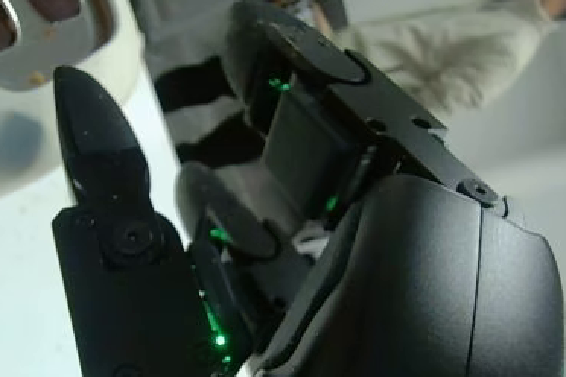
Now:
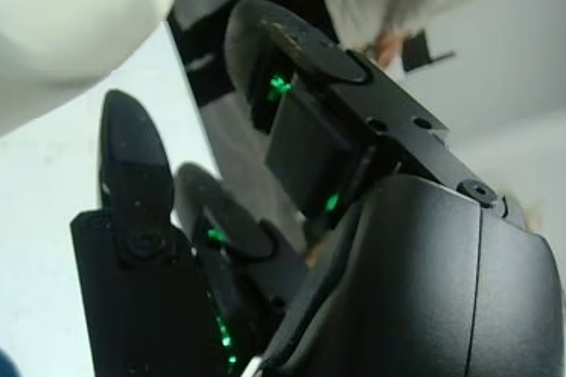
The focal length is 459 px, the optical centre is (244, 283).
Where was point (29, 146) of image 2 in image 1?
[6, 199]
